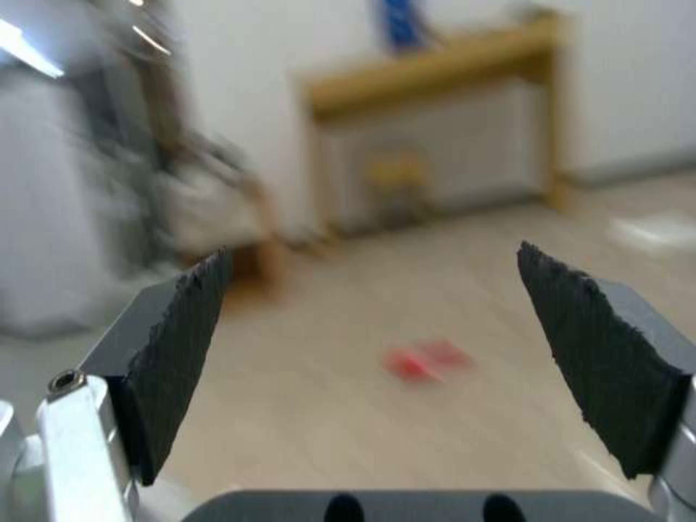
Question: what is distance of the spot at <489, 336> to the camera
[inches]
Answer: 46.2

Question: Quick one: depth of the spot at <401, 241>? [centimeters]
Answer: 233.0

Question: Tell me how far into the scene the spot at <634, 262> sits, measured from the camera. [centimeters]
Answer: 136.7

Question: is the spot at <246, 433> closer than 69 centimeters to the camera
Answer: Nope

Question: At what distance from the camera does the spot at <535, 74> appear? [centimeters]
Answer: 206.8

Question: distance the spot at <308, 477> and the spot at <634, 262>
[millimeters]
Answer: 1369

